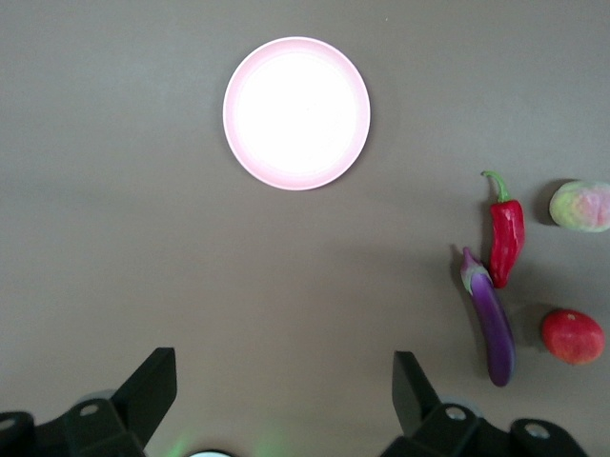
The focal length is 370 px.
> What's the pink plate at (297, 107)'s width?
The pink plate at (297, 107) measures 19.6 cm across.
